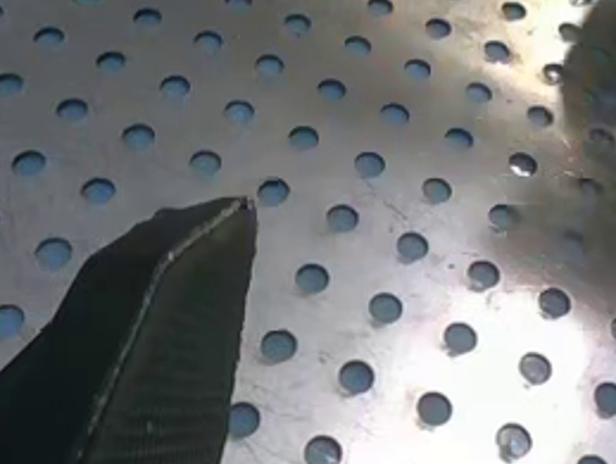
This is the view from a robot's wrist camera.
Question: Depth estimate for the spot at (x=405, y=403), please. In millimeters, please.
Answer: 163 millimeters

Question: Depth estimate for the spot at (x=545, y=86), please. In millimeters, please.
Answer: 205 millimeters

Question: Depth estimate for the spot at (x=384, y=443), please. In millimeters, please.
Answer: 159 millimeters

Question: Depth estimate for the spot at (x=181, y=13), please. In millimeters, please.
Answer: 208 millimeters

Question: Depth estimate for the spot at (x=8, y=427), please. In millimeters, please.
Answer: 67 millimeters

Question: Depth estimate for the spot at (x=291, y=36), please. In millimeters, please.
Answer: 207 millimeters

